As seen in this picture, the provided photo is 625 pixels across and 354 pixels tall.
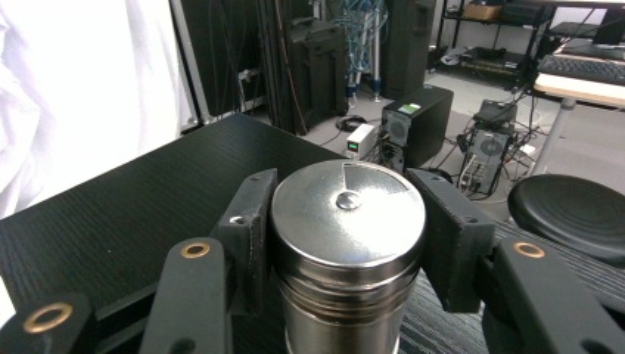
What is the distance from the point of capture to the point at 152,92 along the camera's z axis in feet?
5.124

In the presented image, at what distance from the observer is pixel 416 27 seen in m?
2.073

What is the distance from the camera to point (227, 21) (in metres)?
1.773

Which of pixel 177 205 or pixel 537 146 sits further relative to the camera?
pixel 537 146

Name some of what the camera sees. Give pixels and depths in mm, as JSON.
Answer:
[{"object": "steel shaker", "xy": [347, 244], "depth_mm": 71}]

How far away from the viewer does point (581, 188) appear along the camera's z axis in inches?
34.06

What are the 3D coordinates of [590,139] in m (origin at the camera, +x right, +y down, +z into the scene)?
(1.562, -0.205, 1.785)

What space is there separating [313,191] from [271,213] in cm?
1.3

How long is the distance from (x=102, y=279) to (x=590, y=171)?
2096 mm

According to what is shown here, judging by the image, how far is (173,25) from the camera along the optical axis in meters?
1.593

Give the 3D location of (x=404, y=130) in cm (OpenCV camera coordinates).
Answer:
(43.3, -21.3, 150.3)

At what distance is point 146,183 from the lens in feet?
0.739

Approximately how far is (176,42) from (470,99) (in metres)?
2.022

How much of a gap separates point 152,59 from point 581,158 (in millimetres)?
2248

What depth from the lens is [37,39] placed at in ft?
4.045

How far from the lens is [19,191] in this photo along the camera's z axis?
1.372m

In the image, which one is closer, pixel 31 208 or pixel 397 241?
pixel 397 241

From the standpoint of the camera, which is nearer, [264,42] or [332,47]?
[264,42]
